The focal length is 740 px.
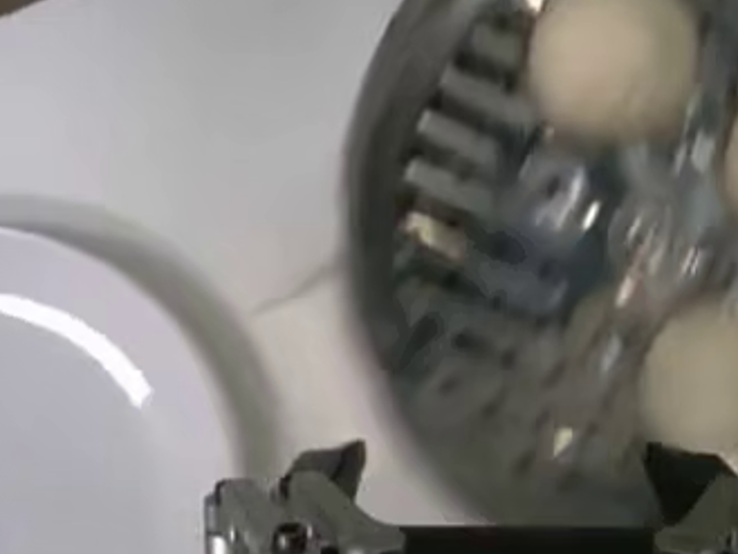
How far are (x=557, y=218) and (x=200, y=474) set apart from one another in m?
0.28

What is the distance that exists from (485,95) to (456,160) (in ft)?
0.11

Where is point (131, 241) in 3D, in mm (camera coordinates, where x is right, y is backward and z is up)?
(-145, -482, 22)

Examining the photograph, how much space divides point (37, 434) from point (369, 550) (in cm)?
39.4

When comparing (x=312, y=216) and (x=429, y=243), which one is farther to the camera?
(x=312, y=216)

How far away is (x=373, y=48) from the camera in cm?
47.9

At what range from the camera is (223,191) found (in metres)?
0.48

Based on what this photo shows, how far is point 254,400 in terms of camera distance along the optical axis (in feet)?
1.61

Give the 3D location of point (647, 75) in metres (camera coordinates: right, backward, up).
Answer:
(0.116, -0.293, 0.084)

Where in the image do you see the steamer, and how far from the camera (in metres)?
(422, 160), 0.341 metres

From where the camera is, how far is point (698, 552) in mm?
141

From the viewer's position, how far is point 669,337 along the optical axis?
332 mm

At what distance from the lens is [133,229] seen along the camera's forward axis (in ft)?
1.58

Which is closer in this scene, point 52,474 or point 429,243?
point 429,243

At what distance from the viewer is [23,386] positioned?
48.0 centimetres

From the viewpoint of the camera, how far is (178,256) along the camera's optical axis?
0.48 metres

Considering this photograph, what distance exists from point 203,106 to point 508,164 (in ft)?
0.73
